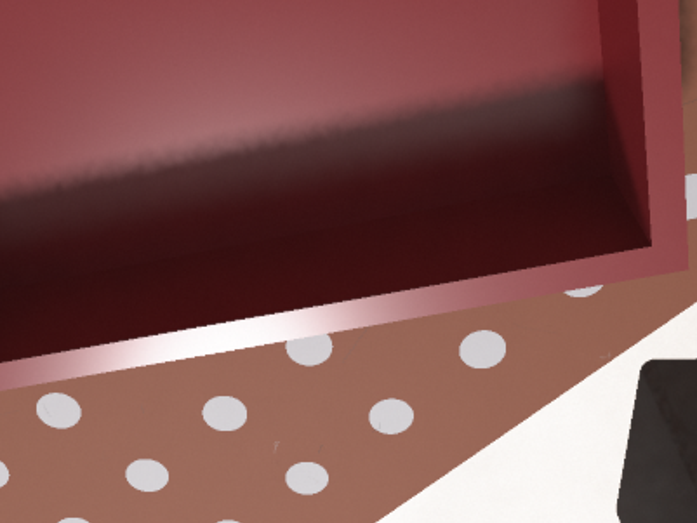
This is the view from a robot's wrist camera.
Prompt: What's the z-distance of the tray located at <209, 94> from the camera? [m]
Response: about 0.216 m

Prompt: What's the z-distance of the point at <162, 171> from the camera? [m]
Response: about 0.225 m

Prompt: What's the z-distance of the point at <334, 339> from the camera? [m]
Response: about 0.252 m

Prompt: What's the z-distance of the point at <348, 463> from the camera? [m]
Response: about 0.271 m

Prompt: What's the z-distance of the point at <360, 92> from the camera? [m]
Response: about 0.217 m

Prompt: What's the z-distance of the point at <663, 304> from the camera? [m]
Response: about 0.249 m

